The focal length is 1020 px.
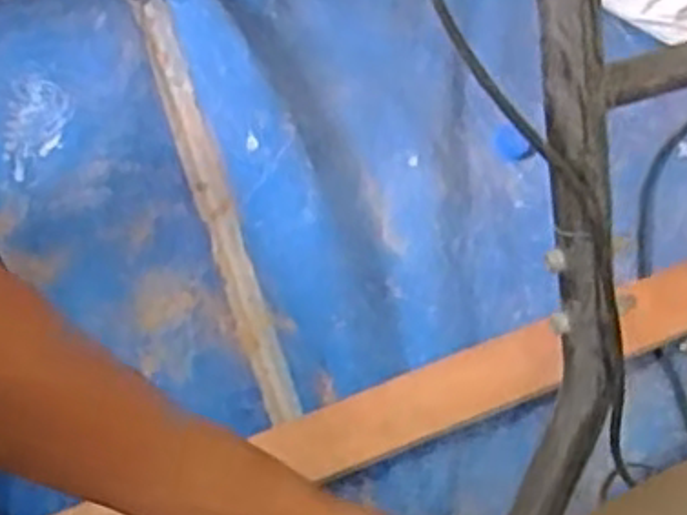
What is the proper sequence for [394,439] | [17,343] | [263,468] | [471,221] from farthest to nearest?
[471,221]
[394,439]
[263,468]
[17,343]

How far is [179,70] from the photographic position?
35.93 inches

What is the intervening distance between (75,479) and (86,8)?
582 mm

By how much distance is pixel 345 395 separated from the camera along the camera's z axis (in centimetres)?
77.2

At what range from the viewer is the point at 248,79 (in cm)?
89.9

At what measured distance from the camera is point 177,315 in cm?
79.8

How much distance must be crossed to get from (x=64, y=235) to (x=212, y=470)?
380 mm

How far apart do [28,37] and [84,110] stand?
100 millimetres

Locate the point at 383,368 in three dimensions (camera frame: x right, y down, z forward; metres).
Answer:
(0.030, 0.085, 0.781)

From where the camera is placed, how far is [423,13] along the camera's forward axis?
945 millimetres

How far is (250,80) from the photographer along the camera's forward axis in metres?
0.898

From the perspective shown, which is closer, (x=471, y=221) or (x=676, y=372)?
(x=676, y=372)

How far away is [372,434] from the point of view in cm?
72.8

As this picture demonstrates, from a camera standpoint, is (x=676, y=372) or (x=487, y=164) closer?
(x=676, y=372)

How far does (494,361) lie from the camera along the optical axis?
2.545ft

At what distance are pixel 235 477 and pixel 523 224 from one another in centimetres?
44.3

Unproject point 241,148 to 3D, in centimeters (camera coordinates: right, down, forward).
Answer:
(-8.7, -9.2, 86.9)

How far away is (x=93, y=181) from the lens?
0.840 metres

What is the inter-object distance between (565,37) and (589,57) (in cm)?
1.7

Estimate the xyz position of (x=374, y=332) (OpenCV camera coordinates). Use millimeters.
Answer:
(23, 59, 800)

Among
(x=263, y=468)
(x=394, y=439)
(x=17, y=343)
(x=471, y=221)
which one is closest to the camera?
(x=17, y=343)

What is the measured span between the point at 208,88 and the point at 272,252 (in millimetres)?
171

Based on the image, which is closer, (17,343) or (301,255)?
(17,343)
